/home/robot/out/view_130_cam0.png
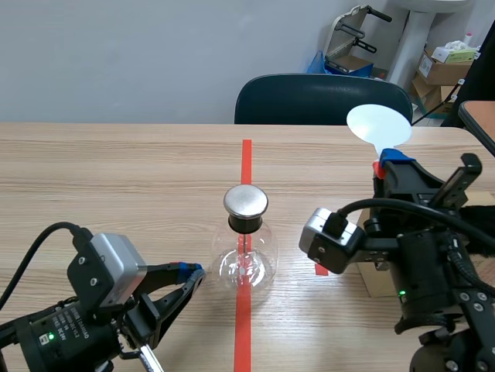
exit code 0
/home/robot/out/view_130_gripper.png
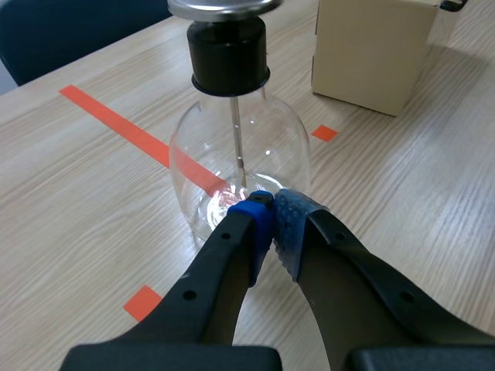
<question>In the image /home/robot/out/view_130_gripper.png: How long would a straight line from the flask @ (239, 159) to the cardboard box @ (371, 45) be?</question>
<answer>approx. 19.2 centimetres</answer>
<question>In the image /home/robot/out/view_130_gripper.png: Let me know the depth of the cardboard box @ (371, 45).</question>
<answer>approx. 27.0 centimetres</answer>
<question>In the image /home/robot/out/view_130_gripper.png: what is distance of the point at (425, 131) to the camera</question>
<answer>approx. 28.3 centimetres</answer>
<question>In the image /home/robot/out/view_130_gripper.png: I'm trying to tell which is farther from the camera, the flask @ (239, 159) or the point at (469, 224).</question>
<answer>the point at (469, 224)</answer>
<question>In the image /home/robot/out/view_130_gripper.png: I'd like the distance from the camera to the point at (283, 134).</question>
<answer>approx. 17.2 centimetres</answer>
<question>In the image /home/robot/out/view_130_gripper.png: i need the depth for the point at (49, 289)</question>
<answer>approx. 21.2 centimetres</answer>
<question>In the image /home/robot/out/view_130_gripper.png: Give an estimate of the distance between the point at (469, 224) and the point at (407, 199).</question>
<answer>approx. 4.4 centimetres</answer>
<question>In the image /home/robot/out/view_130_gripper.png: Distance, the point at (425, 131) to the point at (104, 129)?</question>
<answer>approx. 32.8 centimetres</answer>
